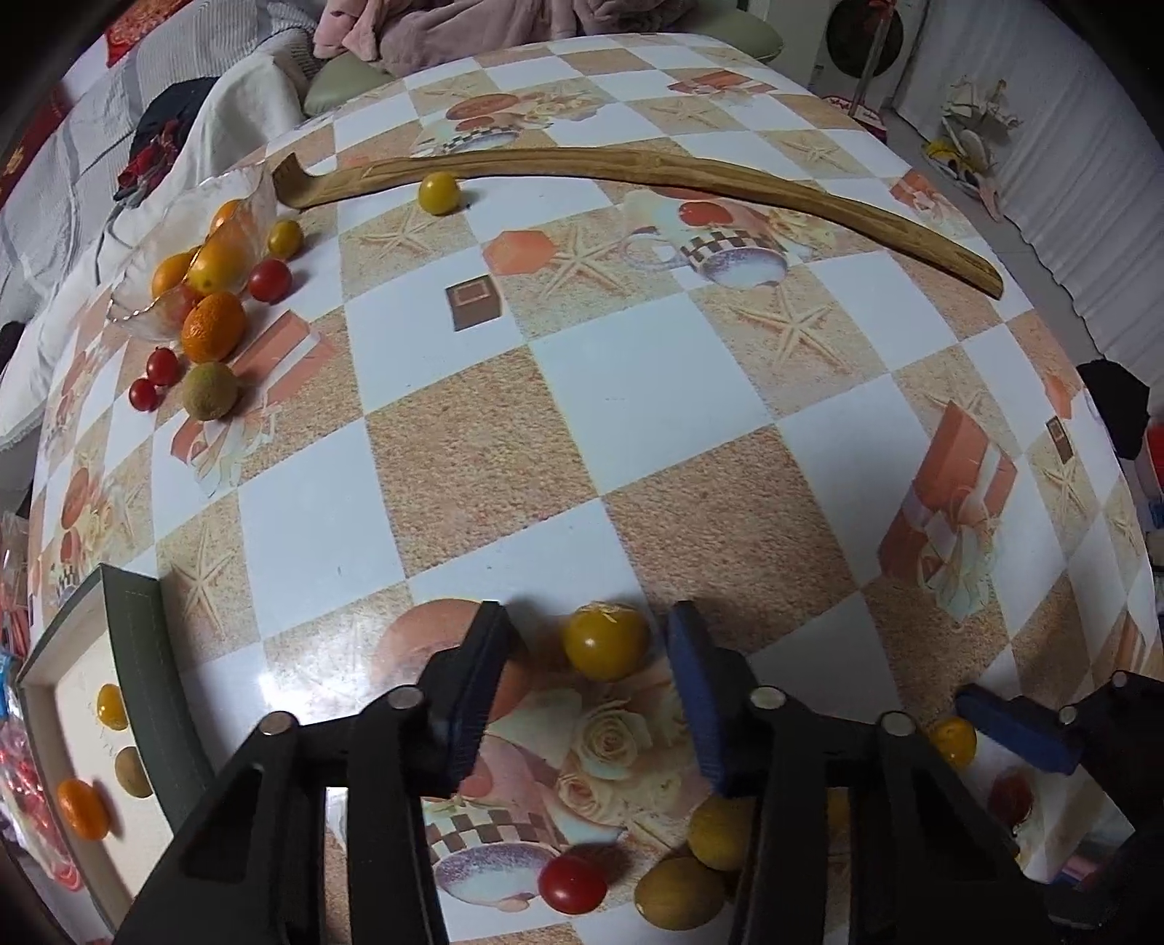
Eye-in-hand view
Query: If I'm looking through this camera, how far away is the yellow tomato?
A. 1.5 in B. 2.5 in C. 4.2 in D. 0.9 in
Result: C
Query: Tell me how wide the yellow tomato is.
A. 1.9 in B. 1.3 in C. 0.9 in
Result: C
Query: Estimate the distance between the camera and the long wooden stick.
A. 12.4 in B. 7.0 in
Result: B
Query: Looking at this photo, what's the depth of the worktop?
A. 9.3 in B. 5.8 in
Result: B
